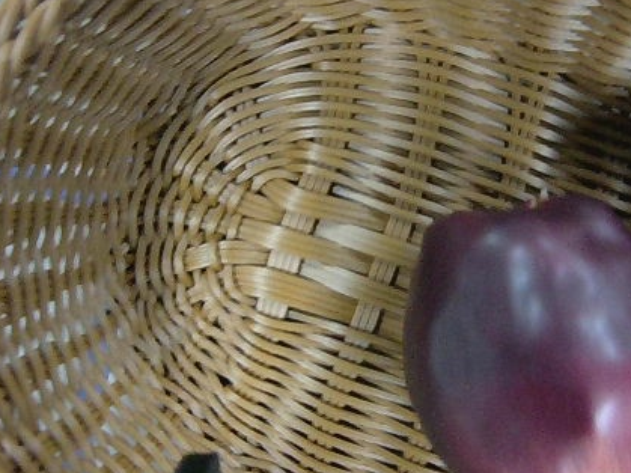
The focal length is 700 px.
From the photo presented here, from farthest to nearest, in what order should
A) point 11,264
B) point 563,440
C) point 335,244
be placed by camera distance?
point 335,244
point 11,264
point 563,440

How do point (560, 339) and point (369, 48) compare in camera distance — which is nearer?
point (560, 339)

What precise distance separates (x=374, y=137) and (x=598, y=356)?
10.5cm

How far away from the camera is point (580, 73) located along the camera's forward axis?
22.1 centimetres

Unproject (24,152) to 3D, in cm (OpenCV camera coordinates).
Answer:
(-8.3, -2.4, 20.8)

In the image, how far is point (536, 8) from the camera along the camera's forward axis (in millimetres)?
205

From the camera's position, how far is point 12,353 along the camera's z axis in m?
0.215

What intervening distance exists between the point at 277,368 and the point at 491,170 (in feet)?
0.328

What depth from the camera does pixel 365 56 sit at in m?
0.232

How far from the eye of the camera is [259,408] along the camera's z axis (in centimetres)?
24.9

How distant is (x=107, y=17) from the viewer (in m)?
0.196

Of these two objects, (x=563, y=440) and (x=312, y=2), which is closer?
(x=563, y=440)

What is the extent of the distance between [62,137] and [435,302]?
121 millimetres

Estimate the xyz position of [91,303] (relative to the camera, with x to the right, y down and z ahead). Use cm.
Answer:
(-7.4, 2.2, 24.2)

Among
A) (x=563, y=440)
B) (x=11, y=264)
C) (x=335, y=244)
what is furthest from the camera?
(x=335, y=244)

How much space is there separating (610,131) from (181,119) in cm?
14.5

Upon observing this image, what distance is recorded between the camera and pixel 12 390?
0.700 ft

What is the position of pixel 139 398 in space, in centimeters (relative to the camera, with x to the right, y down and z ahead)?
(-5.9, 5.5, 24.5)

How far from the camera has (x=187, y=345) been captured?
25.3cm

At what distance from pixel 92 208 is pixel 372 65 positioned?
0.104 m

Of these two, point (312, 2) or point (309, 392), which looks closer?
point (312, 2)

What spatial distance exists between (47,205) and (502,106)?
0.148 meters

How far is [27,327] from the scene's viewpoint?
0.724 ft
